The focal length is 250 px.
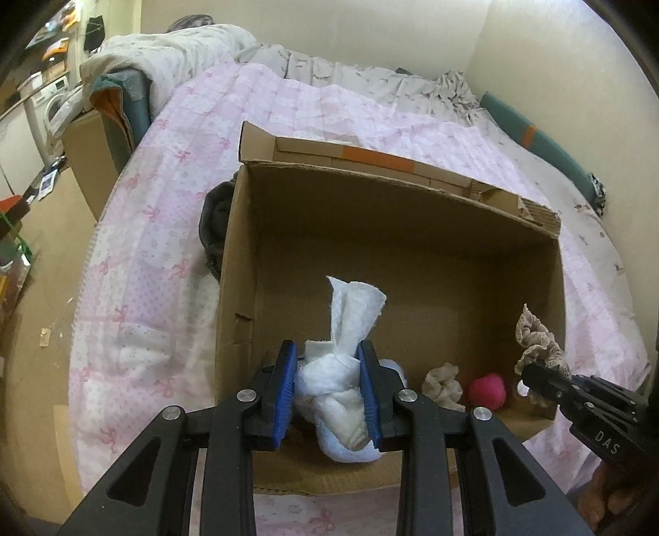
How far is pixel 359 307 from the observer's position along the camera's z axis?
0.393ft

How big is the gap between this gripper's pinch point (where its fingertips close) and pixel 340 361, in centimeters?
2.3

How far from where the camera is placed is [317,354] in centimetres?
11.2

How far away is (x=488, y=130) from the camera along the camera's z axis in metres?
0.88

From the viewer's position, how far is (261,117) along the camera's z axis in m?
0.47

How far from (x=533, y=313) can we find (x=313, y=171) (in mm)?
251

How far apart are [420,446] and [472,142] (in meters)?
0.91

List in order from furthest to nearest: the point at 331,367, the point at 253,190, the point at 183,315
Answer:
1. the point at 183,315
2. the point at 253,190
3. the point at 331,367

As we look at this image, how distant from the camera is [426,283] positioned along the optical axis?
244 mm

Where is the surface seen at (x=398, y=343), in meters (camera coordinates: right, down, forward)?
(0.067, 0.058, 0.225)

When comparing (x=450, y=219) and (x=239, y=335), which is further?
(x=450, y=219)

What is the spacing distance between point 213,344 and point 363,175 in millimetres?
190

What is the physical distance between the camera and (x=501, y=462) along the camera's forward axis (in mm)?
47

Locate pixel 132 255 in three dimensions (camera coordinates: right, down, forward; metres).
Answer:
(-0.211, -0.027, 0.217)

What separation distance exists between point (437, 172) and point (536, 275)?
0.637 ft

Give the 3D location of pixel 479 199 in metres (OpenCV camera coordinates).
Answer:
(0.218, -0.115, 0.301)

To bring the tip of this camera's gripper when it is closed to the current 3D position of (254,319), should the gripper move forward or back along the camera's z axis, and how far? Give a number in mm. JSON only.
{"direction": "forward", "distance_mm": 79}

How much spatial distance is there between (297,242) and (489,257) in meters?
0.21

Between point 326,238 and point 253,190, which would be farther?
point 326,238

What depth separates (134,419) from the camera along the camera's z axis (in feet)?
0.48

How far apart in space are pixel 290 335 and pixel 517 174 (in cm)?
84.9

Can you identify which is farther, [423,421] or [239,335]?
[239,335]

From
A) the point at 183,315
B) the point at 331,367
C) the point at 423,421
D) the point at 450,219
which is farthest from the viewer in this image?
the point at 183,315

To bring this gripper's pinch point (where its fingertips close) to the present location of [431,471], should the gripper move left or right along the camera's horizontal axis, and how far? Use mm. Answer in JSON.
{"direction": "right", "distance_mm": 26}

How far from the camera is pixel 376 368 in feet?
0.31

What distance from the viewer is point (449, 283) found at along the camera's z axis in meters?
0.25

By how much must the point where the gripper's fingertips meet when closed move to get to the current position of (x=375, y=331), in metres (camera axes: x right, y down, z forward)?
(0.044, 0.012, 0.094)
